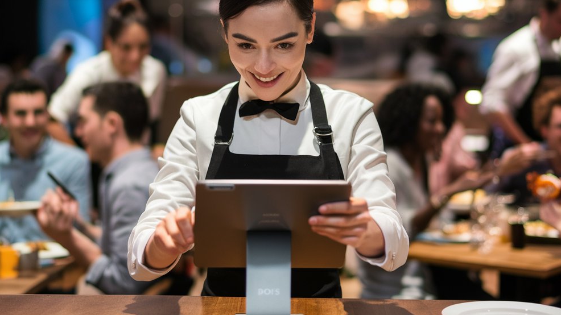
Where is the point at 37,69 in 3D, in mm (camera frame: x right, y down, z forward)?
(-2817, -1027, 8679)

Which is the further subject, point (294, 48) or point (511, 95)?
point (511, 95)

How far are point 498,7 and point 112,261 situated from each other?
832 centimetres

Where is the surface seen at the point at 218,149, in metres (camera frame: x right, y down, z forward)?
(-0.14, -0.02, 1.76)

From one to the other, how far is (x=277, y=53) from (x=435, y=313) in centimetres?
65

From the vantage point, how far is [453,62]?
915 cm

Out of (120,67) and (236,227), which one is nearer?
(236,227)

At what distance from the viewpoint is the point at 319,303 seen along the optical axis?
1692 millimetres

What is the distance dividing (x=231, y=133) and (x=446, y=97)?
2372 mm

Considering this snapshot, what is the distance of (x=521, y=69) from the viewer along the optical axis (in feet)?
16.7

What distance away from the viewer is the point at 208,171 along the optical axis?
1.75 metres

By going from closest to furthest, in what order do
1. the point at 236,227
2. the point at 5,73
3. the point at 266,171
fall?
the point at 236,227 < the point at 266,171 < the point at 5,73

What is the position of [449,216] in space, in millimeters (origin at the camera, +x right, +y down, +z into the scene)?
(992, 345, 4460)

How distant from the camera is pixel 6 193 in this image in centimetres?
362

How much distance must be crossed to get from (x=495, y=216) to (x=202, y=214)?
2221mm

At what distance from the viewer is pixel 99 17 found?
10896mm

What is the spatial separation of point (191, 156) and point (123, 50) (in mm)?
2908

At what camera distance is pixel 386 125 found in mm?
3581

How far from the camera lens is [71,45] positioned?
951 cm

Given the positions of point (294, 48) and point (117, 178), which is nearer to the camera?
point (294, 48)

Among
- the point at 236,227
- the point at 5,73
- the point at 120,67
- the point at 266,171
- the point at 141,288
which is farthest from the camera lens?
the point at 5,73

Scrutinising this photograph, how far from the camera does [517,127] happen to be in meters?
5.02

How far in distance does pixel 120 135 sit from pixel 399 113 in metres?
1.31
